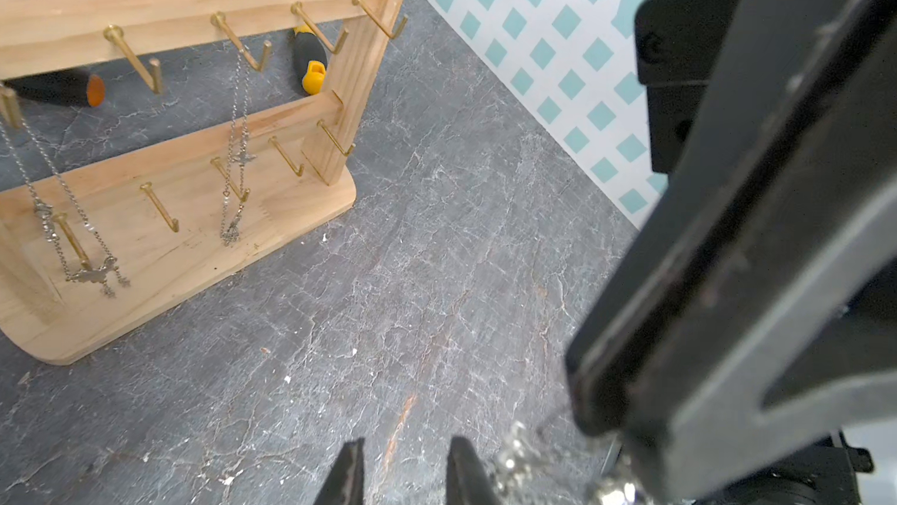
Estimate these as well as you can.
Depth to the jewelry display stand @ column 29, row 28, please.
(1) 0.078 m (2) 0.126 m (3) 0.203 m
Answer:
2
left or right to line up w/ the jewelry display stand @ column 29, row 28?
(1) left (2) right
Answer:
1
To aim straight at the jewelry display stand @ column 29, row 28, how far up or down in the end effector's frame should the gripper travel?
(1) up by 0.089 m (2) down by 0.089 m
Answer:
1
